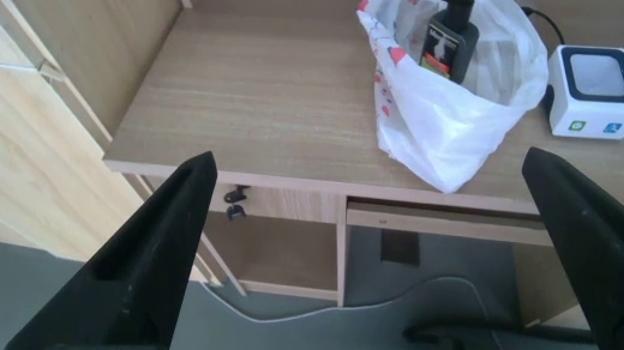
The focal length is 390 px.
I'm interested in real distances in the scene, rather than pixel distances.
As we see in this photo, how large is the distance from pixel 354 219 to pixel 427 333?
0.617 m

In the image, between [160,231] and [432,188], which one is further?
[432,188]

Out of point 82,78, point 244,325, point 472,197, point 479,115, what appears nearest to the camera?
point 479,115

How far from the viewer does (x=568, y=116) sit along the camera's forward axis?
1.626ft

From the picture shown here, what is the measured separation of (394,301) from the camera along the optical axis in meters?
1.108

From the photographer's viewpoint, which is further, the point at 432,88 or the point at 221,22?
the point at 221,22

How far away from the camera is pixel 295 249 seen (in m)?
1.081

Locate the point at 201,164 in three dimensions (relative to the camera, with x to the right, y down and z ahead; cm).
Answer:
(-3.4, -0.3, 12.5)

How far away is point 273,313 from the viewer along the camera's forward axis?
1109 millimetres

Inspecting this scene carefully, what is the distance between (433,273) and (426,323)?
0.145 metres

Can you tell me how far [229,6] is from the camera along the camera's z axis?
2.332 feet

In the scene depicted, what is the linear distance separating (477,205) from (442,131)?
123 millimetres

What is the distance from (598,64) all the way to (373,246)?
0.805 m

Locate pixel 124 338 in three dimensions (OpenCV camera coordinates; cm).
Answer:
(-3.6, 3.1, 7.8)

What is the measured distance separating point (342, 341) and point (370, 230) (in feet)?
1.110

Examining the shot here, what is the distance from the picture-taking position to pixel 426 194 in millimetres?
487

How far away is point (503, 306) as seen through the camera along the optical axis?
108.1 cm

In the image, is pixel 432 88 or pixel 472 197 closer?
pixel 432 88

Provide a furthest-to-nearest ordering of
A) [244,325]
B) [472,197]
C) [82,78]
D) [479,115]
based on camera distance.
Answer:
[244,325], [82,78], [472,197], [479,115]

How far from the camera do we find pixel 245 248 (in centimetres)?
107.8

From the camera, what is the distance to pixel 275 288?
3.520ft

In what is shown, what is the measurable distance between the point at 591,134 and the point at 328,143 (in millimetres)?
349

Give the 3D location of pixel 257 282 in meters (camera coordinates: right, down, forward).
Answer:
(-0.140, 0.281, 1.042)
